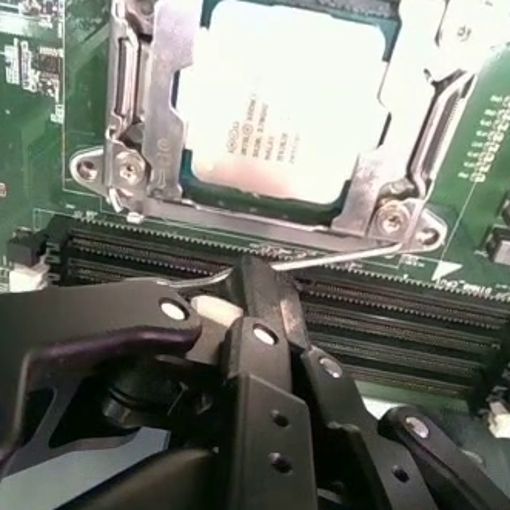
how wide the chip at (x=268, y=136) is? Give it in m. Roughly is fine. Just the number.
0.05
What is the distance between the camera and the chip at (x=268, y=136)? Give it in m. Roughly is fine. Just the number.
0.15
